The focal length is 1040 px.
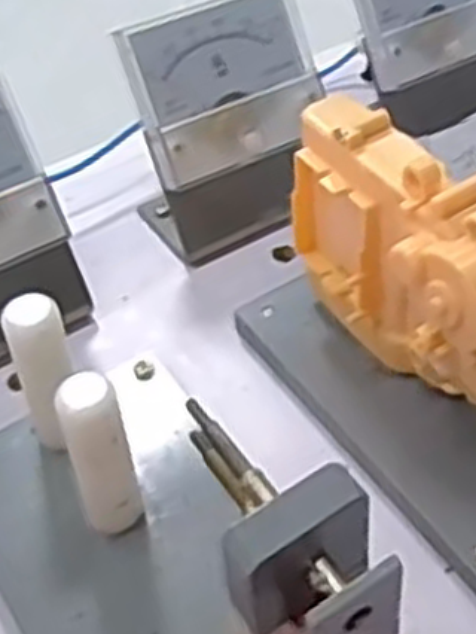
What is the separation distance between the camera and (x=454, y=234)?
253mm

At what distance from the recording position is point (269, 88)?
36.0 centimetres

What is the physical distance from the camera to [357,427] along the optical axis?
0.991ft

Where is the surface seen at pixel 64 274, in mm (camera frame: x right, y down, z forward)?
(-56, -14, 341)

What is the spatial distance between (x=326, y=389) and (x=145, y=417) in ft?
0.178

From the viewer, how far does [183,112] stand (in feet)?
1.135

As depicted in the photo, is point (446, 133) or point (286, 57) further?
point (446, 133)

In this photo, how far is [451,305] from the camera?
0.254 m

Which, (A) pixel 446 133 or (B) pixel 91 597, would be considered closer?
(B) pixel 91 597

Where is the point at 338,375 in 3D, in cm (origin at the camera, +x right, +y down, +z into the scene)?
(3.1, 1.8, 31.7)

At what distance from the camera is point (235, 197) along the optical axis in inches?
14.27

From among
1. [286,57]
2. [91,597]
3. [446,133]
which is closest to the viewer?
[91,597]

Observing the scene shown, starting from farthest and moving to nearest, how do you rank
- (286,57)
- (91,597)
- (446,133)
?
(446,133)
(286,57)
(91,597)

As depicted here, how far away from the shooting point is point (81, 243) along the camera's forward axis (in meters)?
0.377

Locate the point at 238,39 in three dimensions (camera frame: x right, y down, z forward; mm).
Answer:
(0, -96, 352)

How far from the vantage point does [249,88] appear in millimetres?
357

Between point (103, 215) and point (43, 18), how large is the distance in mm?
293

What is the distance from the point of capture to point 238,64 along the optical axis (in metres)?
0.353

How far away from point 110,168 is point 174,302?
0.243ft

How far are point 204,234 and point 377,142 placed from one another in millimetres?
97

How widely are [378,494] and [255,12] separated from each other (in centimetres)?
16.9

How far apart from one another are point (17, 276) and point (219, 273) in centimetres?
6.9
